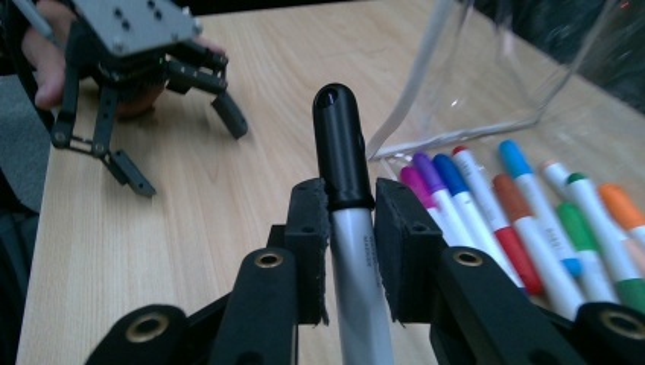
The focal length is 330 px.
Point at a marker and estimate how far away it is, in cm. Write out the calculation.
Location: (492, 210)
Opposite edges: (458, 148), (536, 292)
Span in pixels = √((536 - 458)² + (292 - 148)²) = 164 px
Physical span ≈ 13.1 cm
Distance from the camera = focal length · physical span / span in pixels = 330 · 13.1 / 164 = 26.4 cm
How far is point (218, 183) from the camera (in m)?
0.272
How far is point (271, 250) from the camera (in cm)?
7.2
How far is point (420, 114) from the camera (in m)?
0.350
